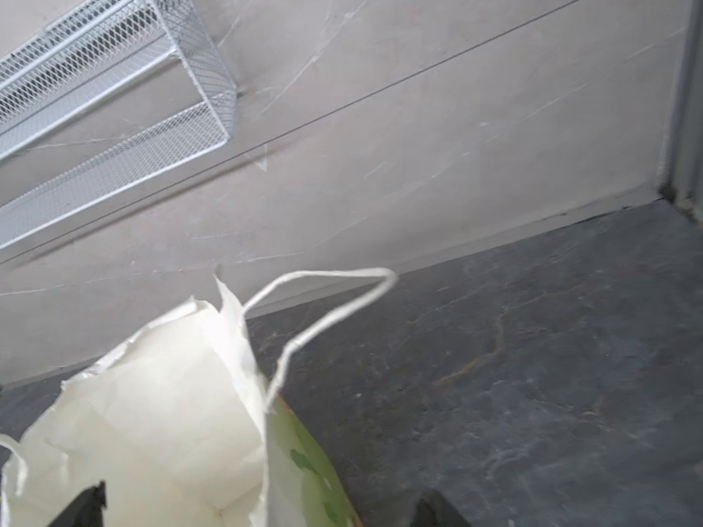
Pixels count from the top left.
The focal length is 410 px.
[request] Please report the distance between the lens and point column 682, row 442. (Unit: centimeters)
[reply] 38.3 centimeters
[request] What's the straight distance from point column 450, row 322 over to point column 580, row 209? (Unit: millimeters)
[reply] 220 millimeters
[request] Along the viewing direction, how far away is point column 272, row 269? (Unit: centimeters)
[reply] 60.8 centimeters
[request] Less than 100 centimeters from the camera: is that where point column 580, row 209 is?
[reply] yes
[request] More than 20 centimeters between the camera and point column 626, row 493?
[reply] yes
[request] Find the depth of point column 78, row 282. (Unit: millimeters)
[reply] 585 millimeters
